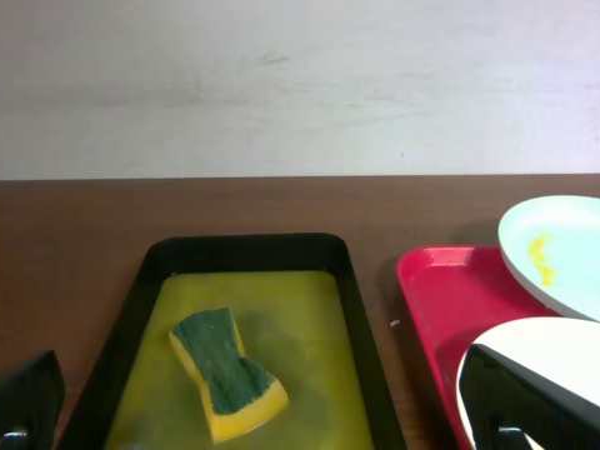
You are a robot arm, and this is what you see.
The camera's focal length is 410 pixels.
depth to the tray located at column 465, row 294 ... 36.6 centimetres
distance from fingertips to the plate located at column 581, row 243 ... 43.7 centimetres
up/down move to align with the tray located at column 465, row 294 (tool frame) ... Down: 14.5 centimetres
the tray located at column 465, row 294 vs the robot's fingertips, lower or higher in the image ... Higher
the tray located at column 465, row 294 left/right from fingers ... Right: 18.1 centimetres
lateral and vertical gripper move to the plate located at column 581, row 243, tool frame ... Right: 31.3 centimetres, down: 11.9 centimetres
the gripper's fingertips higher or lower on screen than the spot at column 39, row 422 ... Higher
